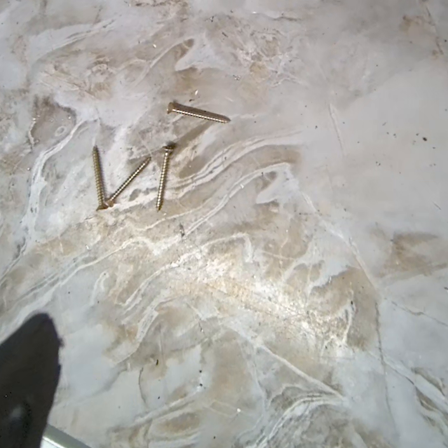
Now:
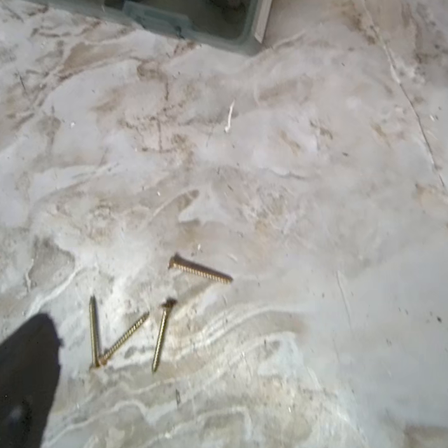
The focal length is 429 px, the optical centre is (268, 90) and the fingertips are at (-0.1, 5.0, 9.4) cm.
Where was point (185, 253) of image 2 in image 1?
[183, 99]
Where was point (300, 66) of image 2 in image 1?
out of view
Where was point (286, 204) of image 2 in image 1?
[279, 46]
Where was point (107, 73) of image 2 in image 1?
out of view
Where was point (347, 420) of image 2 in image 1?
[340, 235]
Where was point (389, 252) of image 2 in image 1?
[378, 82]
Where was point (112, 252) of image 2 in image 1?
[112, 105]
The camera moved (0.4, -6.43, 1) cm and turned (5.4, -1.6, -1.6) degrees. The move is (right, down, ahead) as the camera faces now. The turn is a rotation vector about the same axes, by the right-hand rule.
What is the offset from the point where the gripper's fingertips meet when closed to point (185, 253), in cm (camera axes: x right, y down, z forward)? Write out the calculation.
Match in image 1: (183, 99)
Lens distortion: small, but non-square pixels can throw off triangulation
Estimated depth: about 26.5 cm
Right of the camera: about -5.1 cm
Down from the camera: about 9.4 cm
From the fingertips = (right, down, depth) - fingertips = (-5.1, 9.4, 26.5) - (-0.1, 5.0, 9.4) = (-5.0, 4.4, 17.1) cm
Would closing now pinch that exact spot? no
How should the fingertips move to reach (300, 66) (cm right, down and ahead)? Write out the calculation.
Match in image 1: out of view, so can't triangulate
Estimated depth: about 26.3 cm
Right of the camera = (x - centre x) * depth / focal length = (300 - 268) * 26.3 / 429 = 2.0 cm
Down from the camera = (y - centre y) * depth / focal length = (66 - 90) * 26.3 / 429 = -1.5 cm
From the fingertips = (right, down, depth) - fingertips = (2.0, -1.5, 26.3) - (-0.1, 5.0, 9.4) = (2.1, -6.5, 16.9) cm
Would closing now pinch that exact spot? no
